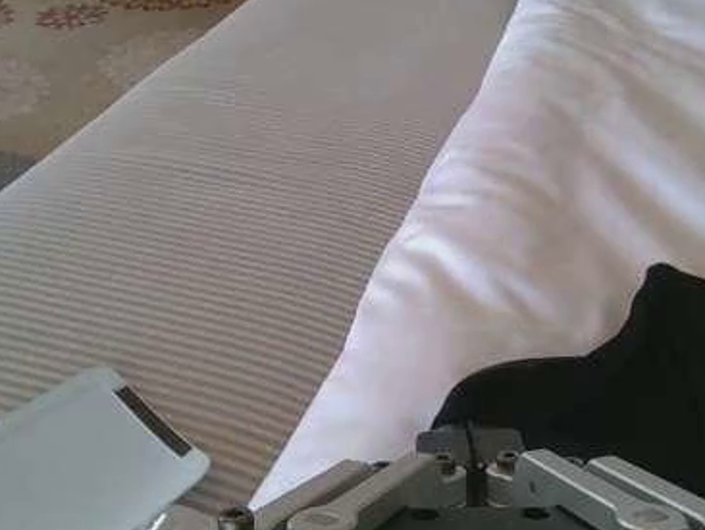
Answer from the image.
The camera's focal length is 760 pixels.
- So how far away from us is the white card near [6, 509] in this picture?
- 49.5 cm from the camera.
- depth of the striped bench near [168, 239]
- About 72.9 cm from the camera.
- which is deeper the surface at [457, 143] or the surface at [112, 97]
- It's the surface at [112, 97].
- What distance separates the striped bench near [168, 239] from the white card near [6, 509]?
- The distance is about 29.7 cm.
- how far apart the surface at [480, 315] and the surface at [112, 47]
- Looks like 204.7 cm.
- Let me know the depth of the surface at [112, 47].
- Depth: 219.4 cm.
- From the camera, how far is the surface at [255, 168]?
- Looks like 82.9 cm.
